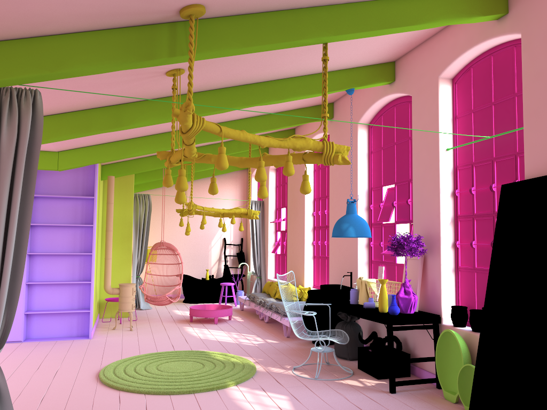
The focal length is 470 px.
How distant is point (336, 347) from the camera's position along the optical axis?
21.9 ft

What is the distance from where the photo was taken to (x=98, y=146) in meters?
7.23

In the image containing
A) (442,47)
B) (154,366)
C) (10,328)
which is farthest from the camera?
(154,366)

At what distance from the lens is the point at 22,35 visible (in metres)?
3.25

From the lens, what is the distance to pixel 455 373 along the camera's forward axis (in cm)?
503

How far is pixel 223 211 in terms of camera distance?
9277 millimetres

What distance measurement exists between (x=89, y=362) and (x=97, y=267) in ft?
9.75

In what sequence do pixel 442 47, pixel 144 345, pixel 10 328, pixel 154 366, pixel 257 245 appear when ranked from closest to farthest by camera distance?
pixel 10 328
pixel 442 47
pixel 154 366
pixel 144 345
pixel 257 245

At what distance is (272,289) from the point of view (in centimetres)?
1007

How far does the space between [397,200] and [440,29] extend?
92.2 inches

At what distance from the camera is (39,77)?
3.35m

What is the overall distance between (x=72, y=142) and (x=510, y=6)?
18.5 ft

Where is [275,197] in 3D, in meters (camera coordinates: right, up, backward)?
(0.06, 0.33, -12.24)

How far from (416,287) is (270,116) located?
392 centimetres

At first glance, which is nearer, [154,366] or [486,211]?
[486,211]

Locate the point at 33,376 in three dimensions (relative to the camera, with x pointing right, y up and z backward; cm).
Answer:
(-285, -197, -563)

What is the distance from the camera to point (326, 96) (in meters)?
4.10

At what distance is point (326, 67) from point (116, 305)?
7689mm

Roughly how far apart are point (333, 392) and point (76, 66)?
4.03 meters

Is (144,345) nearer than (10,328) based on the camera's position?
No

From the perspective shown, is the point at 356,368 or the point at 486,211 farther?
the point at 356,368

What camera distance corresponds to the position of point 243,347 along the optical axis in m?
7.26

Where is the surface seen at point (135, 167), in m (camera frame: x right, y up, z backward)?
(-2.71, 0.84, -9.34)
